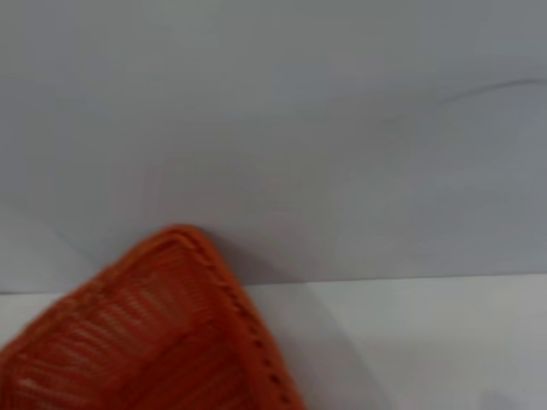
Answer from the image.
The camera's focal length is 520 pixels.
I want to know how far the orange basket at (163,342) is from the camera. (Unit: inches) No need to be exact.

17 in.

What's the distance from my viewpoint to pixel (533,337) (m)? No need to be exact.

The depth is 0.37 m.

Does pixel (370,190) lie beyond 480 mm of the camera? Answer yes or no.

No

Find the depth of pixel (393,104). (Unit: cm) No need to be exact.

Somewhere near 27 cm.

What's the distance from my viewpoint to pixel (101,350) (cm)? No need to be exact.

It's about 42 cm away.

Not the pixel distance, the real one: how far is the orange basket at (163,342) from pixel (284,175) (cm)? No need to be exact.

It's about 19 cm.

